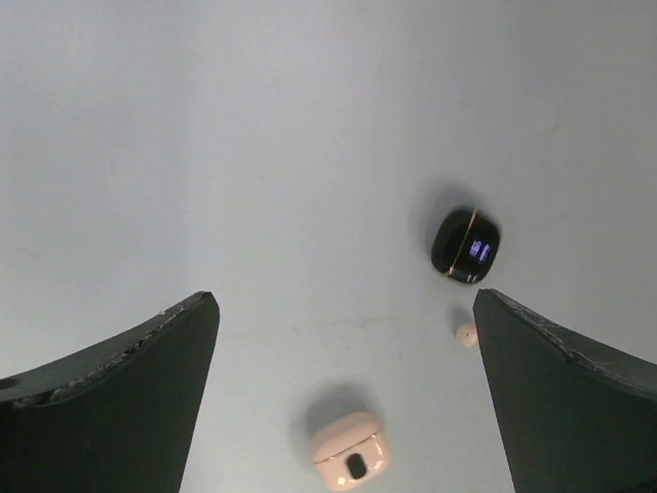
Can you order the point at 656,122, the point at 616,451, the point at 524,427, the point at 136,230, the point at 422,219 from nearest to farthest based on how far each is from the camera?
the point at 616,451, the point at 524,427, the point at 136,230, the point at 422,219, the point at 656,122

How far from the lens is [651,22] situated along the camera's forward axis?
0.347 metres

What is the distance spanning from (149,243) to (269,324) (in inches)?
3.86

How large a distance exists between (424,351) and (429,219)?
98mm

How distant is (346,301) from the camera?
31.9 centimetres

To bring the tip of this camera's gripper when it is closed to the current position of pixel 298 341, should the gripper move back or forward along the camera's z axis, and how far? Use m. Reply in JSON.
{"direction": "forward", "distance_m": 0.166}

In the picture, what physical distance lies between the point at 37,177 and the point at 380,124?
0.772ft

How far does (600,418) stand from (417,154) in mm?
261

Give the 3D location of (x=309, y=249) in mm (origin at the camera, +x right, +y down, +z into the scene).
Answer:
(-13, 2, 317)

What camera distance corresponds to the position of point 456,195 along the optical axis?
0.328 m

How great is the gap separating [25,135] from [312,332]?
0.761ft

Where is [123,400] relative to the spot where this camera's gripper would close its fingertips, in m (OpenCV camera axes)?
(-0.040, 0.006, -0.074)

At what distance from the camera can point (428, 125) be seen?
327 millimetres

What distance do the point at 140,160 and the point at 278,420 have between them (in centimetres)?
20.3

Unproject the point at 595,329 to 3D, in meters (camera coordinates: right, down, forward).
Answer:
(0.213, 0.066, 0.339)

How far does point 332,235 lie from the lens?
0.318 meters

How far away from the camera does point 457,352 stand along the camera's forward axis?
1.071 feet

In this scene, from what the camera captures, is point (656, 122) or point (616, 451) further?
point (656, 122)

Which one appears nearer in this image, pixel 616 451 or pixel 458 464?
pixel 616 451

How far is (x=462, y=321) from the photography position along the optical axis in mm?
327

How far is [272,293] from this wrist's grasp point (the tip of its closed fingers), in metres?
0.171

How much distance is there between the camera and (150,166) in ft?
1.006

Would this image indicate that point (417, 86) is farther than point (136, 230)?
Yes

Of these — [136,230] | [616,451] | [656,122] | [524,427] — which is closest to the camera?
[616,451]

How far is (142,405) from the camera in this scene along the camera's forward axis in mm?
84

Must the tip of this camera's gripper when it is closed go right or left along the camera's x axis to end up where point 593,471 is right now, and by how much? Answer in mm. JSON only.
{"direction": "right", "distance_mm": 49}

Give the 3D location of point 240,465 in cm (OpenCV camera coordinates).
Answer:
(-6.1, 15.3, 31.0)
